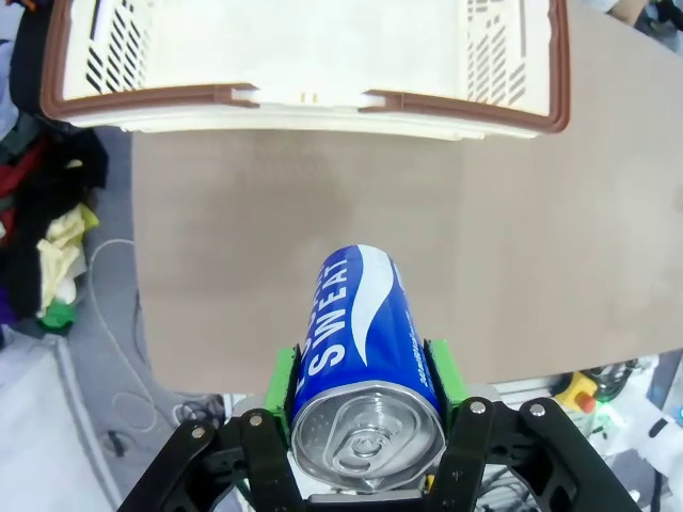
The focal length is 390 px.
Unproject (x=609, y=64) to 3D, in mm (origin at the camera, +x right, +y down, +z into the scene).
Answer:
(411, -303, 436)

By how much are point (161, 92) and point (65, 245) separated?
123.0 cm

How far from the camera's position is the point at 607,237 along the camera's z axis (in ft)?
1.667

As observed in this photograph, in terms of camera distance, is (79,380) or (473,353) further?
(79,380)

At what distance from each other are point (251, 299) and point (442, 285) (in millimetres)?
243

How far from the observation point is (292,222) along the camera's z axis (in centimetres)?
44.6

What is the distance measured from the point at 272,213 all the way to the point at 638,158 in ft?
1.882

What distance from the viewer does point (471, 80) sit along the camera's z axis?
38.8 cm

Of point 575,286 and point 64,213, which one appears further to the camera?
point 64,213

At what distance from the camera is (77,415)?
4.579 ft

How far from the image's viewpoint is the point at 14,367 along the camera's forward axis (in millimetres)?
1081

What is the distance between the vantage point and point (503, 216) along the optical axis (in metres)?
0.477

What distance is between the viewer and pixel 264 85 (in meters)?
0.399

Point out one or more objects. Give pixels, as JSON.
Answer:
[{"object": "thin cable", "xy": [101, 318]}]

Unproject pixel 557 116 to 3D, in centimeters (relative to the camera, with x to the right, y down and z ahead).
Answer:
(16.0, -10.8, 24.4)

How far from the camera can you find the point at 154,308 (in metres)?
0.451

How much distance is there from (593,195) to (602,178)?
0.032m

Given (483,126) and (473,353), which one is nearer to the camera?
(483,126)
